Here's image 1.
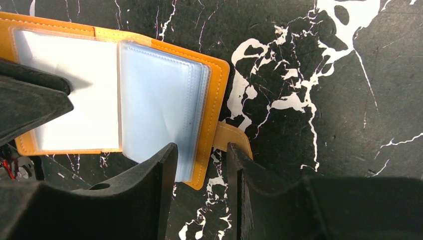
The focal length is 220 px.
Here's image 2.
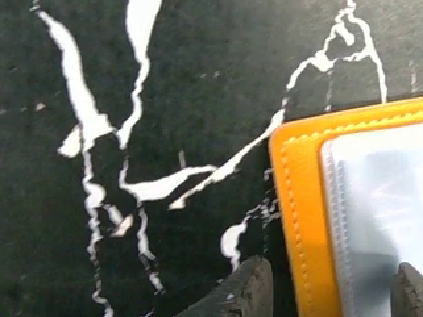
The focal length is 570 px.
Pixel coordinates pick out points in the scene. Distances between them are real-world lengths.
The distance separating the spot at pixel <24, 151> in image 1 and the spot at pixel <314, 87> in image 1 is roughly 20.1 cm.
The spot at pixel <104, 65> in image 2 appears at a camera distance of 13.9 cm.
